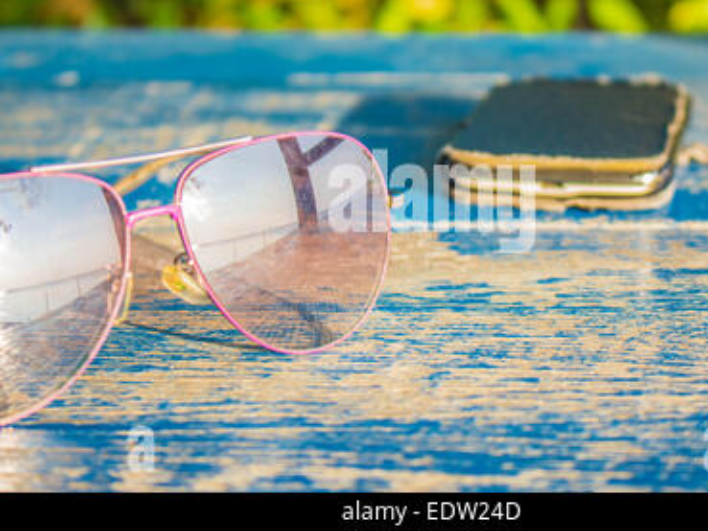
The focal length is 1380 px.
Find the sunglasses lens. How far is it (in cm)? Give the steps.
Position in the image: (290, 236)
Endpoints: (259, 142), (325, 344)
Apparent size = √((325 - 259)² + (344 - 142)²) = 213 px
Physical size ≈ 5.2 cm
Depth = focal length × physical size / apparent size = 1380 × 5.2 / 213 = 33.7 cm
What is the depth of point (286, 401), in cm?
31.0
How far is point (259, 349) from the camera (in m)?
0.324
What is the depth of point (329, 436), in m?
0.303
